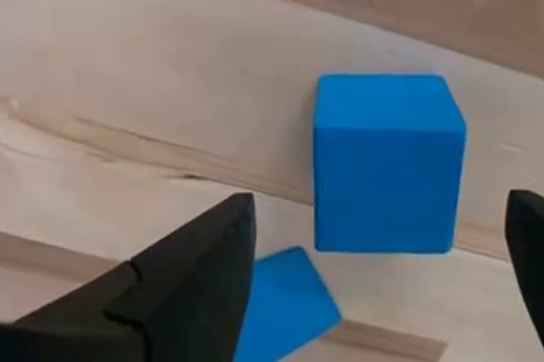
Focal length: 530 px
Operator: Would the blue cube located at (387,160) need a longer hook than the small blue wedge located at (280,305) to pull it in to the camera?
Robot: No
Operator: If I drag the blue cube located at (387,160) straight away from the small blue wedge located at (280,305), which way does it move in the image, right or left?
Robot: Right
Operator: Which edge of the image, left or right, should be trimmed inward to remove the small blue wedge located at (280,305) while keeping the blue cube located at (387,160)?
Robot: Left
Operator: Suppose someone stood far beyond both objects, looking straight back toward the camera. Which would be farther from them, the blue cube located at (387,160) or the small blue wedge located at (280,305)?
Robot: The blue cube
